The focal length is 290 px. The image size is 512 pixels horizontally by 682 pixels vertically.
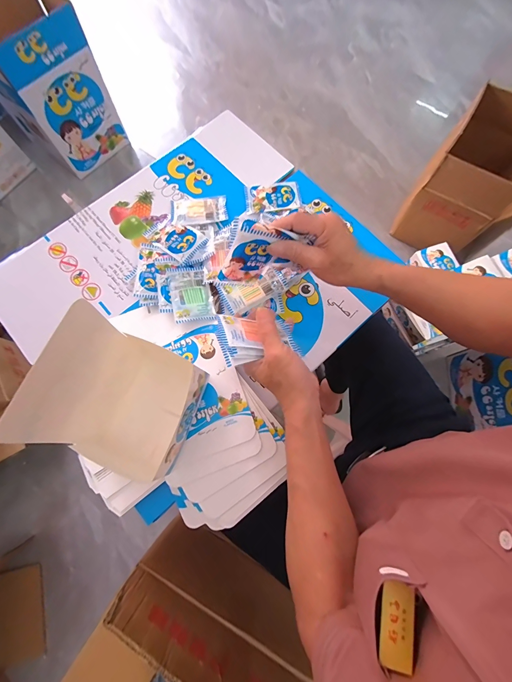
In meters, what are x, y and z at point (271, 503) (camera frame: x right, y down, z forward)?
(0.027, 0.288, 0.516)

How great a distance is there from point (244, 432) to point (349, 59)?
6.054 ft

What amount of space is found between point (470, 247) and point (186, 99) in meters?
1.389

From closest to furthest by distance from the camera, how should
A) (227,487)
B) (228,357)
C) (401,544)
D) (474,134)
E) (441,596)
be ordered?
(441,596) < (401,544) < (228,357) < (227,487) < (474,134)

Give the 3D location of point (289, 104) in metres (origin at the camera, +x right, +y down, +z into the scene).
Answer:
(0.162, -1.156, 1.419)

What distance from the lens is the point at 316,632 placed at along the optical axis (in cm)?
27.8

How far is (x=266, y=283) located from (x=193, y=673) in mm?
523

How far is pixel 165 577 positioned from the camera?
474 millimetres

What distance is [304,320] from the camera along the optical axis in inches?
19.41

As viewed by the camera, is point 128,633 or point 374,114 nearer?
point 128,633

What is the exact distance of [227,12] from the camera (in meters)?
1.466

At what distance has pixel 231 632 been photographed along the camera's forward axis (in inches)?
17.66

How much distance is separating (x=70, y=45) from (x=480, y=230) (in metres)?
1.480

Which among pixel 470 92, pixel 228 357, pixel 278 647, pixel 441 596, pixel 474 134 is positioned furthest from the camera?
pixel 470 92

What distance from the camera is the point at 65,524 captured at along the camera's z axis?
92.5cm

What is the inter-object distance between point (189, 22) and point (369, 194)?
1256mm

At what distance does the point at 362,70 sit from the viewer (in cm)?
139.6

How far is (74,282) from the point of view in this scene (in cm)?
50.0

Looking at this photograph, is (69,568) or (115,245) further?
(69,568)

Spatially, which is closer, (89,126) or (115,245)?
(115,245)

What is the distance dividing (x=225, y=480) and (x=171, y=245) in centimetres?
38.5

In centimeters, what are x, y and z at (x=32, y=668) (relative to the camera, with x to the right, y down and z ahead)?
(-65.6, 96.3, 85.6)

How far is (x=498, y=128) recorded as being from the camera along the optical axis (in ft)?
3.278
